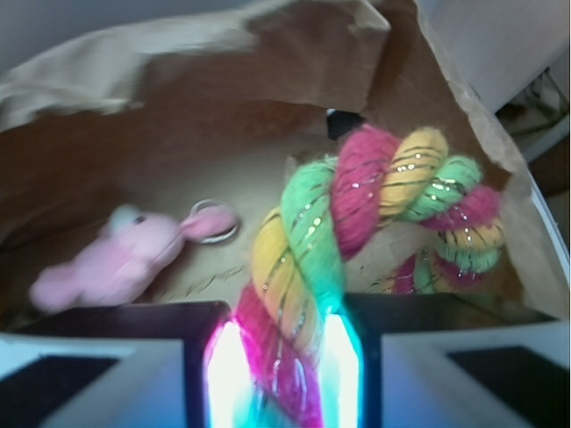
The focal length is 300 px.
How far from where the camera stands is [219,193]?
0.210 m

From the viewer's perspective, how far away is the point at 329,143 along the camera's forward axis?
220 millimetres

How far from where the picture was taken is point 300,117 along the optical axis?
0.212 meters

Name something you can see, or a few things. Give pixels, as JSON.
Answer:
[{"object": "multicolored rope", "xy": [357, 209]}]

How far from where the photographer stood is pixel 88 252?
6.04 inches

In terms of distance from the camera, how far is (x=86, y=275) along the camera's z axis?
0.484 ft

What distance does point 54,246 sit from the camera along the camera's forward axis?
0.194 meters

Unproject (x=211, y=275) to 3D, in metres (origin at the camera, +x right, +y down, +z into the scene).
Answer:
(-0.039, 0.038, 0.193)

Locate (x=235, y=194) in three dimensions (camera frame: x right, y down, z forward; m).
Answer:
(-0.025, -0.017, 0.210)

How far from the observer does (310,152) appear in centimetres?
21.8

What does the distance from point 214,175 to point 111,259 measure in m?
0.089

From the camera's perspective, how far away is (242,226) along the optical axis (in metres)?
0.203

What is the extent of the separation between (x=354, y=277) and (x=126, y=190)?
0.163m

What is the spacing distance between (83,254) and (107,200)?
0.052m

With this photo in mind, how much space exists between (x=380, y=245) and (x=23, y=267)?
245mm
